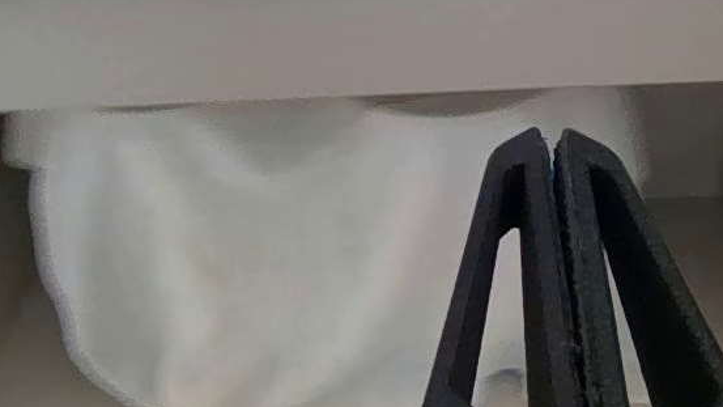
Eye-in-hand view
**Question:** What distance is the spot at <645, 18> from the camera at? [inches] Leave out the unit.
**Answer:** 19

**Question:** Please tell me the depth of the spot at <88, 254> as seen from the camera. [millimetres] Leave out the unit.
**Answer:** 771

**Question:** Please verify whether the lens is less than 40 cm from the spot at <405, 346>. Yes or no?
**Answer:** No

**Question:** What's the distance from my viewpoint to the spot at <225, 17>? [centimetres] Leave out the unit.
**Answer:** 51

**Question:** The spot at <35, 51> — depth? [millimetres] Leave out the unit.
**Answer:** 536

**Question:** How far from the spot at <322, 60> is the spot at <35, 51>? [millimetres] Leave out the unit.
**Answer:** 168

